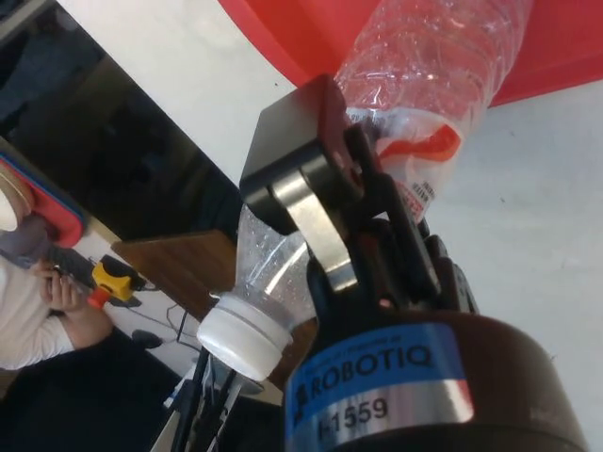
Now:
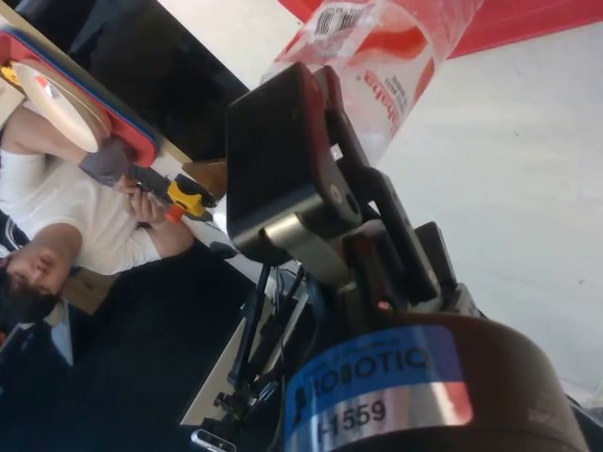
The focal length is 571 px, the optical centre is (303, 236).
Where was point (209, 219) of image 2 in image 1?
[135, 305]
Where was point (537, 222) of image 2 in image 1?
[515, 295]
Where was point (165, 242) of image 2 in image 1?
[80, 332]
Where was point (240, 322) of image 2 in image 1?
[170, 417]
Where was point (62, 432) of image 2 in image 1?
out of view
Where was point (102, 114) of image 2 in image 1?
[24, 189]
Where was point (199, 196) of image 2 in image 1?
[128, 278]
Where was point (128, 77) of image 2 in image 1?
[51, 155]
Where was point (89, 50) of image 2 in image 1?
[9, 127]
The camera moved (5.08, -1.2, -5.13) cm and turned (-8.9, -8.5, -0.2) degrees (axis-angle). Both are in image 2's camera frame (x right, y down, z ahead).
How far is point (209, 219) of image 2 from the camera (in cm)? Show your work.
Same point in image 1: (135, 305)
Lens distortion: small
Without the rotation = (135, 305) rotated by (8.9, 8.5, 0.2) degrees = (225, 215)
Shift in x = 225 - 209 = 16 px
Pixels from centre = 225 - 303 = -78 px
Depth = (focal length · move right - pixels from centre · move ahead) / shift = (571 · 5.08 - (-78) · (-5.13)) / 16 = (2900.68 - 400.14) / 16 = 2500.54 / 16 = 156.3 cm
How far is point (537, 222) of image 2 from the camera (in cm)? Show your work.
Same point in image 1: (515, 295)
Lens distortion: small
Without the rotation = (515, 295) rotated by (8.9, 8.5, 0.2) degrees = (617, 208)
Shift in x = 617 - 537 = 80 px
Pixels from centre = 617 - 303 = 314 px
Depth = (focal length · move right - pixels from centre · move ahead) / shift = (571 · 5.08 - 314 · (-5.13)) / 80 = (2900.68 - (-1610.82)) / 80 = 4511.5 / 80 = 56.4 cm
